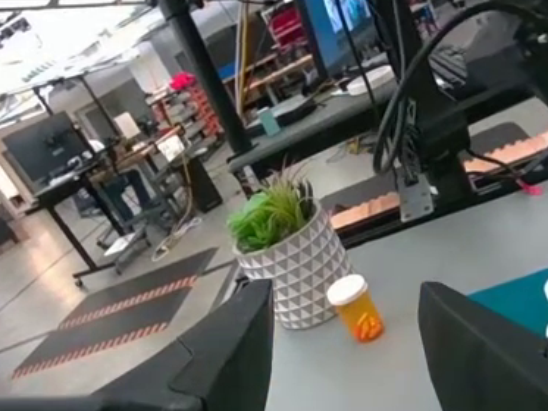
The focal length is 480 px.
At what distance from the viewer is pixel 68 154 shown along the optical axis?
3839 mm

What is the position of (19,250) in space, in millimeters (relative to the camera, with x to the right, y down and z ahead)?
(-2723, 486, 5268)

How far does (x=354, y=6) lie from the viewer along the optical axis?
0.825 meters

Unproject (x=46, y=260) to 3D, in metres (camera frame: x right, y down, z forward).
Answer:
(-2.414, 0.590, 5.199)

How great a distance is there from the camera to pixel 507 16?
0.341 metres

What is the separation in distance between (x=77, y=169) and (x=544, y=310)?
152.97 inches

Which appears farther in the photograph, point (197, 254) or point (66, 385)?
point (197, 254)

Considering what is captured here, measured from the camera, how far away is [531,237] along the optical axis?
530 millimetres

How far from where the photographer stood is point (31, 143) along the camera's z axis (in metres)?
3.717

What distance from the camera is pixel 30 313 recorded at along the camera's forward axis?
4.265 meters

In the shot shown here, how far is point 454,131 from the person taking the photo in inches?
24.39

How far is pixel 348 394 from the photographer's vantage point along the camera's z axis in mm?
462

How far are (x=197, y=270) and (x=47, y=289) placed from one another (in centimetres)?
214.0

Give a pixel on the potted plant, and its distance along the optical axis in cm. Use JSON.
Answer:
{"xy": [282, 244], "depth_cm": 55.6}

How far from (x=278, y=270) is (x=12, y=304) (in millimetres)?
4943

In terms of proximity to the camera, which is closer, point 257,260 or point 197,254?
point 257,260

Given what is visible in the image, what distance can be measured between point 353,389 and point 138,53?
5.110m

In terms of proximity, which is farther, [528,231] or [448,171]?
[448,171]
